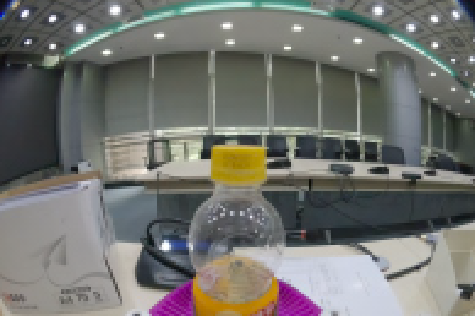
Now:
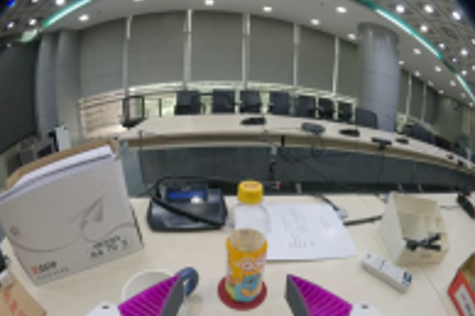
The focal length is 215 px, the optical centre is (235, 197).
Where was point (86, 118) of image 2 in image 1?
[112, 158]
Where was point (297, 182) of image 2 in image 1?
[326, 229]
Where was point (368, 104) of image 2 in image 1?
[393, 139]
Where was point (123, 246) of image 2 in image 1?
[96, 298]
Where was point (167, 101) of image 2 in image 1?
[194, 146]
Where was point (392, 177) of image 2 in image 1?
[423, 214]
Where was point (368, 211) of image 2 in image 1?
[412, 258]
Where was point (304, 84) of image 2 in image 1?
[329, 126]
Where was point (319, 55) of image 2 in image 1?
[342, 94]
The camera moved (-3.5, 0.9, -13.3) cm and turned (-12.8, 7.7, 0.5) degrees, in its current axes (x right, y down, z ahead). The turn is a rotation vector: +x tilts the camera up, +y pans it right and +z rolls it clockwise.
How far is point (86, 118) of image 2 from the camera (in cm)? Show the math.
In image 1: (112, 158)
Lens distortion: too large to triangulate
Estimated depth ≈ 387.3 cm
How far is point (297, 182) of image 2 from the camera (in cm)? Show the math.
In image 1: (326, 229)
Lens distortion: too large to triangulate
Estimated depth ≈ 203.0 cm
